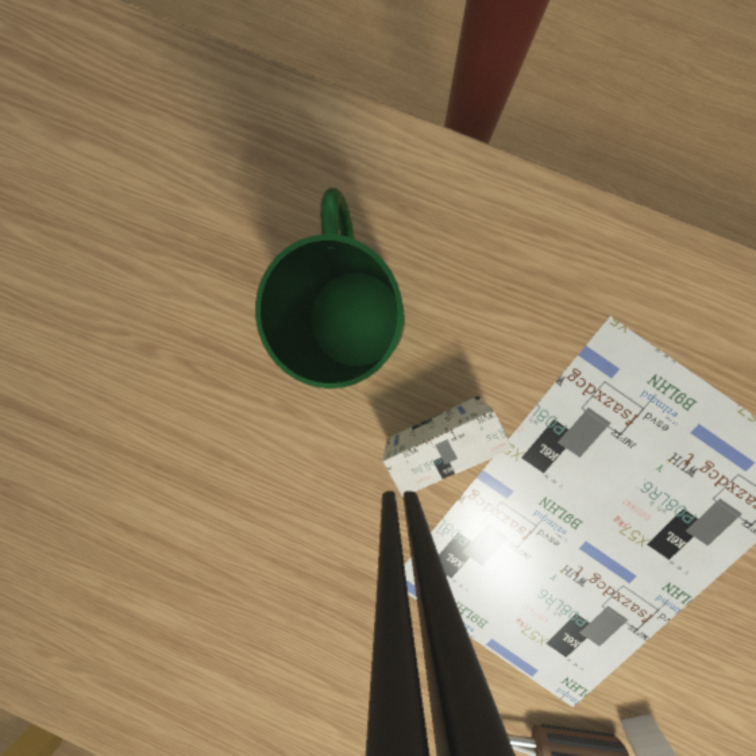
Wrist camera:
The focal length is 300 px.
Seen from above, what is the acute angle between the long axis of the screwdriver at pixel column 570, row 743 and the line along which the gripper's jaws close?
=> 1°
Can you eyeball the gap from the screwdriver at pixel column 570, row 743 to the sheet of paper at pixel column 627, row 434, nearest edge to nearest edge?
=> 2cm
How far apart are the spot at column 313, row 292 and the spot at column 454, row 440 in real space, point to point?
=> 15cm
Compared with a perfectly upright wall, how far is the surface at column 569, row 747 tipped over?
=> 37°
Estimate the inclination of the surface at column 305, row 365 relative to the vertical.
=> 0°
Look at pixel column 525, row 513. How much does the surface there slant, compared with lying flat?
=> 0°
